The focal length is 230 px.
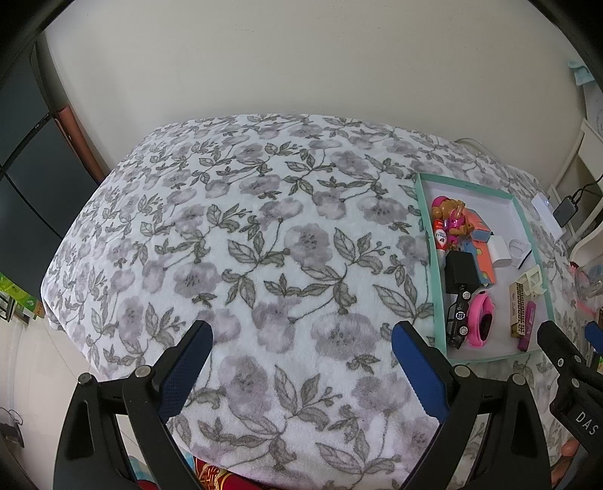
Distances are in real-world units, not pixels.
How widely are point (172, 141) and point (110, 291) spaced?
1.536 feet

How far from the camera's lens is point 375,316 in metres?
0.255

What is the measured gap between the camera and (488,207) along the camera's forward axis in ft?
1.039

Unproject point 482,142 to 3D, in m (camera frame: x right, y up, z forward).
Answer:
(0.479, 0.307, 0.411)

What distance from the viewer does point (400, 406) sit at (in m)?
0.198

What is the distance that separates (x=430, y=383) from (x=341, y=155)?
0.412 meters

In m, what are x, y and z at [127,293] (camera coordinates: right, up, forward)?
(-0.280, -0.056, 0.296)

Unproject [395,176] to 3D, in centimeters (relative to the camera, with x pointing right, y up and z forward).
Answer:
(16.7, 14.6, 36.7)

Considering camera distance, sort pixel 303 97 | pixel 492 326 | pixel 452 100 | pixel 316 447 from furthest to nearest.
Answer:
pixel 303 97, pixel 452 100, pixel 492 326, pixel 316 447

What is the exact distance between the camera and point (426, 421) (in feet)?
0.598

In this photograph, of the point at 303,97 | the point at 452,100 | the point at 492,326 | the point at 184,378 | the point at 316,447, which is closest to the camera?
the point at 184,378

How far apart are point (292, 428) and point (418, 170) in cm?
45.1

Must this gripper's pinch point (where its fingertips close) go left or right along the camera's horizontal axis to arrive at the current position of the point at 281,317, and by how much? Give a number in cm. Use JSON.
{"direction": "left", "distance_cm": 2.2}

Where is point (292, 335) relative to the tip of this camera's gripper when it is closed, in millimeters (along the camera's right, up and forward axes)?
(-9, -51, 122)

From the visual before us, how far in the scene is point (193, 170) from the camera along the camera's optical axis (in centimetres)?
43.5

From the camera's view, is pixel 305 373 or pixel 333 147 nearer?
pixel 305 373

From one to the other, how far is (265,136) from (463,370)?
53.9 centimetres

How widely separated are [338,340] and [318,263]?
0.101 meters

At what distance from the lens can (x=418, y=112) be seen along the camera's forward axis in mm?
432

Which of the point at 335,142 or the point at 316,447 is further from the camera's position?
the point at 335,142

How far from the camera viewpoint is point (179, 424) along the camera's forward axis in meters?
0.198

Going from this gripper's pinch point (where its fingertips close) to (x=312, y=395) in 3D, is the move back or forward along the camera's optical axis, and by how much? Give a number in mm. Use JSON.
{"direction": "forward", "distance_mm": 85}

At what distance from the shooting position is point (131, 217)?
387mm

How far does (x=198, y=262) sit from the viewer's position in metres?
0.313

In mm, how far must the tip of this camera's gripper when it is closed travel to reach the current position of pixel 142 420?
100

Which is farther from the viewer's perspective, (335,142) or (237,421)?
(335,142)

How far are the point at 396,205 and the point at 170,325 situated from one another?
374mm
